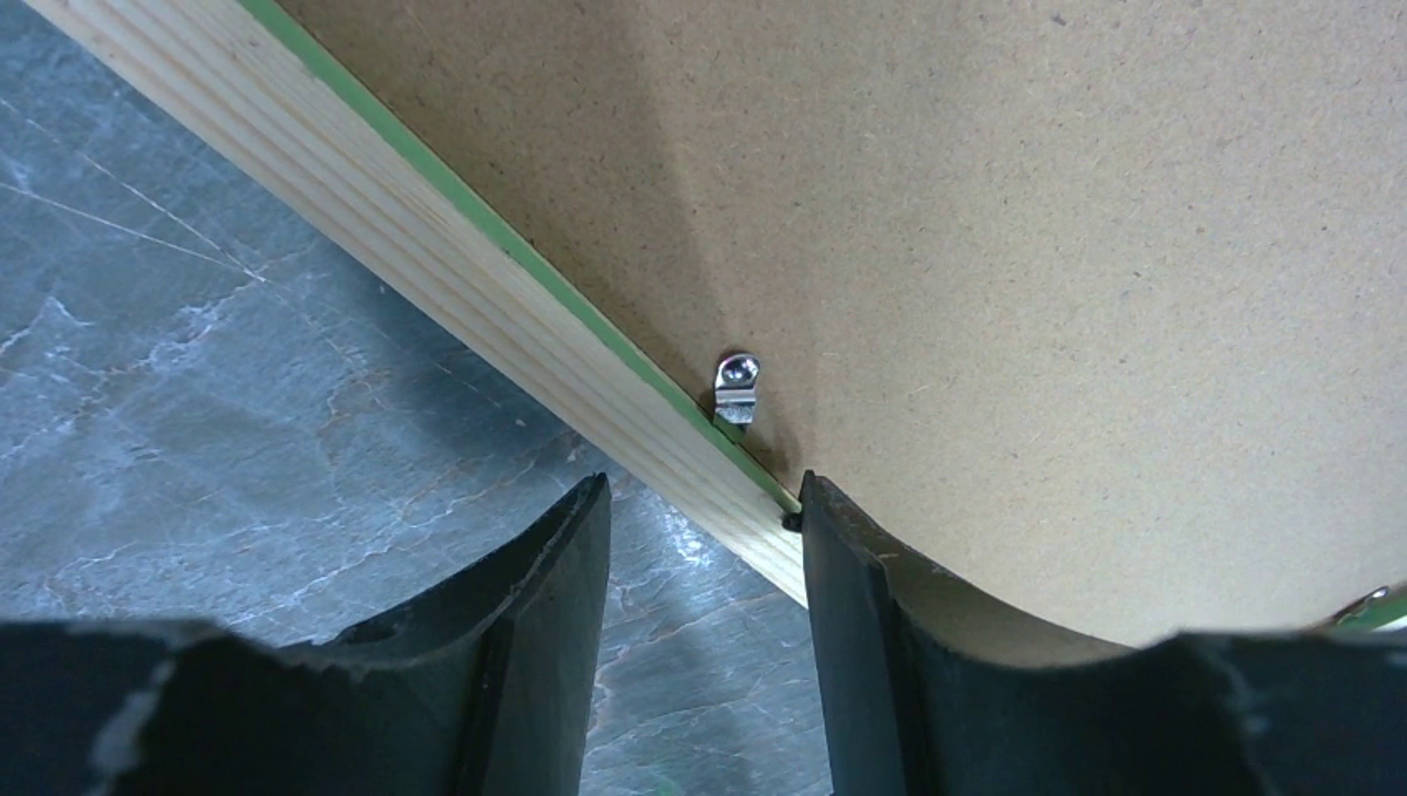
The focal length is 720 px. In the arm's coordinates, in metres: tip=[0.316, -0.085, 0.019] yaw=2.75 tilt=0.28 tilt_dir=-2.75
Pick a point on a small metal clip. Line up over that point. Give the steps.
Small metal clip: at (735, 382)
Where the gripper would land: (705, 489)
Error right in the image: about 0.007 m
Error up in the image: about 0.025 m
Image right, in the arm's axes = (cos(yaw), sin(yaw)) = (cos(2.75), sin(2.75)) = (-0.924, 0.382)
Image up, in the arm's axes = (-sin(yaw), cos(yaw)) = (-0.382, -0.924)
Move = error right * image right + error up * image up = 0.007 * (-0.924, 0.382) + 0.025 * (-0.382, -0.924) = (-0.016, -0.020) m
Target = tip + move = (0.316, -0.085) + (-0.016, -0.020) = (0.300, -0.105) m
Distance to move = sqrt((-0.016)^2 + (-0.020)^2) = 0.026 m
Already lined up (within 0.02 m)? 0.026 >= 0.02, so no
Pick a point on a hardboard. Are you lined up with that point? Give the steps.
Hardboard: at (1027, 214)
Where the gripper would land: (705, 489)
Error right in the image: about 0.059 m
Error up in the image: about 0.055 m
Image right, in the arm's axes = (cos(yaw), sin(yaw)) = (cos(2.75), sin(2.75)) = (-0.924, 0.382)
Image up, in the arm's axes = (-sin(yaw), cos(yaw)) = (-0.382, -0.924)
Move = error right * image right + error up * image up = 0.059 * (-0.924, 0.382) + 0.055 * (-0.382, -0.924) = (-0.076, -0.028) m
Target = tip + move = (0.316, -0.085) + (-0.076, -0.028) = (0.240, -0.113) m
Distance to move = sqrt((-0.076)^2 + (-0.028)^2) = 0.081 m
Lined up (within 0.02 m)? 0.081 >= 0.02, so no
